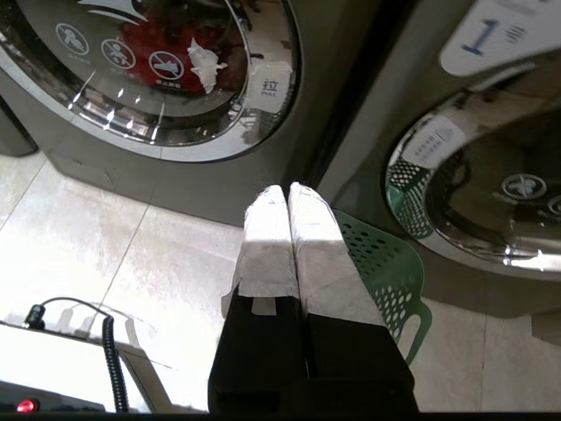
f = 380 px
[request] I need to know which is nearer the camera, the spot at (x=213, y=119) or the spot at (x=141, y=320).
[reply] The spot at (x=213, y=119)
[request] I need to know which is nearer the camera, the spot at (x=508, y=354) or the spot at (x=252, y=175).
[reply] The spot at (x=252, y=175)
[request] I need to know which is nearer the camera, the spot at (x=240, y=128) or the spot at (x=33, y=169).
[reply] The spot at (x=240, y=128)
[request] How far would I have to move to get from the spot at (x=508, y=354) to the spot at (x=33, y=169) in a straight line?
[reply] Approx. 1.447 meters
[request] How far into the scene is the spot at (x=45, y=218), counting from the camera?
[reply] Approx. 1.004 meters
